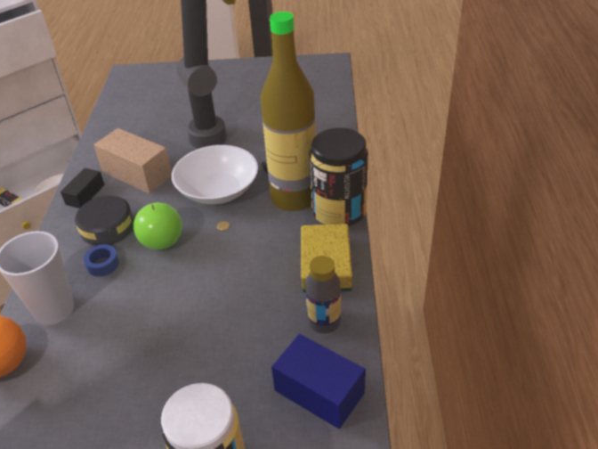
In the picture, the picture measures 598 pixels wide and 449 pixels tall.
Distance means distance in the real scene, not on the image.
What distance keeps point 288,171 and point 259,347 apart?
0.895 feet

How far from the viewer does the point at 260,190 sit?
1.032m

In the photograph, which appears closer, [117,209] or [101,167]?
[117,209]

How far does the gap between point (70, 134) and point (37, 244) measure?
1442 millimetres

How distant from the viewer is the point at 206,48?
1019 millimetres

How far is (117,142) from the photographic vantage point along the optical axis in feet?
3.447

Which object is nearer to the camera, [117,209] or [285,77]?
[285,77]

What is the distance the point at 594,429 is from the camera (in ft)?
2.340

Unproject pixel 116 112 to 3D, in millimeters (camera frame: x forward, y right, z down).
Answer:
(1230, -360, -220)

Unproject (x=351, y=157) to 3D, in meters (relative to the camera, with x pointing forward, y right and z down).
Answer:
(0.870, 0.071, -0.092)

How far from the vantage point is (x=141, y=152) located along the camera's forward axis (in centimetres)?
102.4

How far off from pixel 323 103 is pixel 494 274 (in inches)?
17.42

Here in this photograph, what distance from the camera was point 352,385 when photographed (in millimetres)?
697

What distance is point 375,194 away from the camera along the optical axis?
235.1 centimetres

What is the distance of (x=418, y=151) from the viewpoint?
99.72 inches

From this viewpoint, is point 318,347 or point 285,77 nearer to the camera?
point 318,347

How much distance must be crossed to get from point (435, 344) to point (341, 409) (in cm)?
110.2
